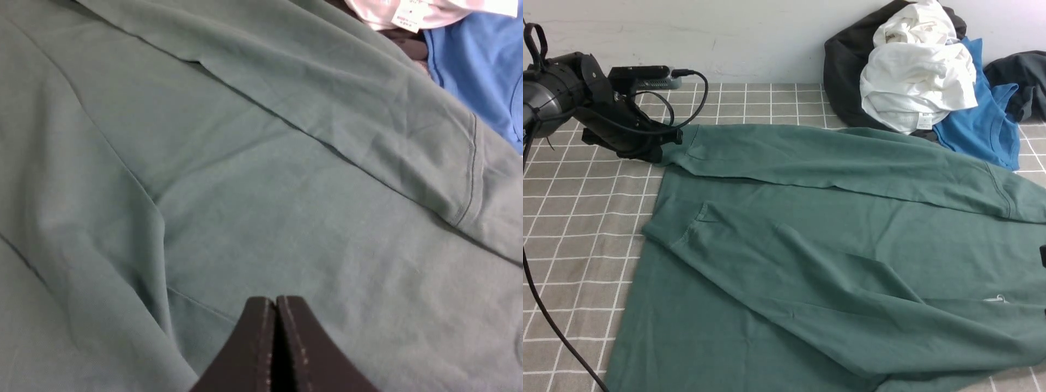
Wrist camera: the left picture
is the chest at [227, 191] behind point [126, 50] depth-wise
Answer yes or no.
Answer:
No.
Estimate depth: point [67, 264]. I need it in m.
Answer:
0.309
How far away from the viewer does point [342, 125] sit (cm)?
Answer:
41.1
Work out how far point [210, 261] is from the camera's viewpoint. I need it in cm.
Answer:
32.2
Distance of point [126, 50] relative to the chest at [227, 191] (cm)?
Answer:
17.5
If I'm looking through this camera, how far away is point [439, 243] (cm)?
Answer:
35.1
